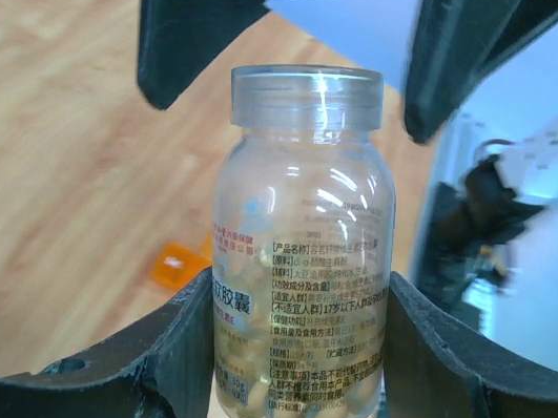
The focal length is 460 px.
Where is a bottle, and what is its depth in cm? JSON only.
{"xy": [303, 226], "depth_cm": 10.4}
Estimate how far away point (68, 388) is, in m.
0.050
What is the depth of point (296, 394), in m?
0.109
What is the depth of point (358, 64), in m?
0.817
